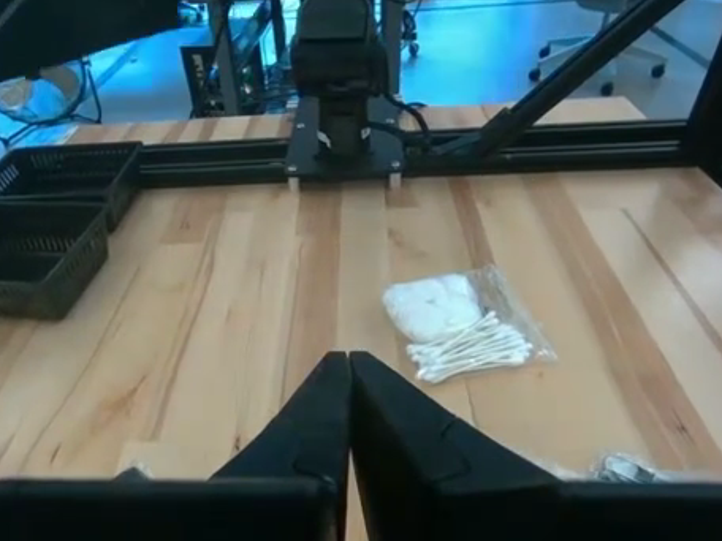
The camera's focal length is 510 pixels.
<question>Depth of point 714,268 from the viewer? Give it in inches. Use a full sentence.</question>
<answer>The camera is separated from point 714,268 by 17.2 in.</answer>
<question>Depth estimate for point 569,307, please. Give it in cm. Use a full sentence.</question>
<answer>In this image, the depth of point 569,307 is roughly 40.4 cm.</answer>
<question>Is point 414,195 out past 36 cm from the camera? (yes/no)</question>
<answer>Yes.</answer>
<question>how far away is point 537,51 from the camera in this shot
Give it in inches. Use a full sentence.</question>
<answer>Point 537,51 sits 129.3 in from the camera.</answer>
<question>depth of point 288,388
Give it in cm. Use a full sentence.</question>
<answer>Point 288,388 sits 34.6 cm from the camera.</answer>
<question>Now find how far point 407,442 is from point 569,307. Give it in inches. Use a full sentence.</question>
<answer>The segment joining point 569,307 and point 407,442 has a length of 14.5 in.</answer>
